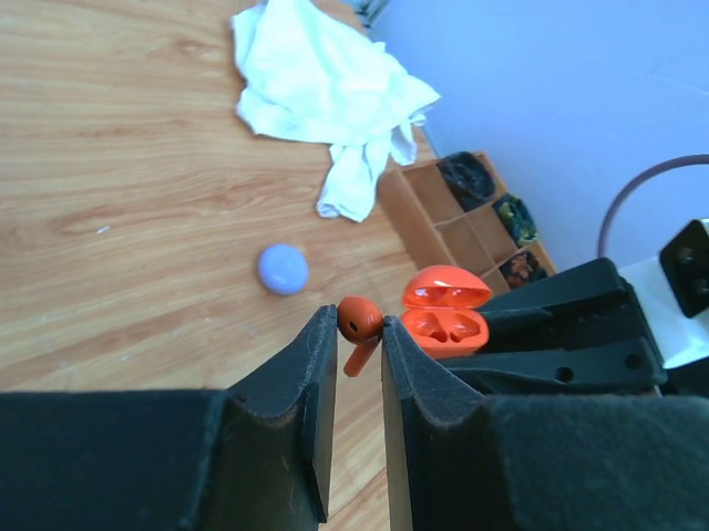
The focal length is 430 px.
Operator: camera distance: point [288, 273] less than point [454, 357]? Yes or no?
Robot: No
Operator: So how far away from us is point [327, 187] in this picture?
Robot: 49.9 centimetres
Operator: What's the distance from my viewpoint to point [551, 303]?
Robot: 23.7 centimetres
Operator: What's the depth to point [45, 47]?
Robot: 36.6 centimetres
Operator: In terms of distance to the camera, which is greater: point [36, 309] or point [320, 277]?
Robot: Point [320, 277]
Operator: What is the Euclidean distance between point [454, 357] and point [320, 277]?
Robot: 25.0 centimetres
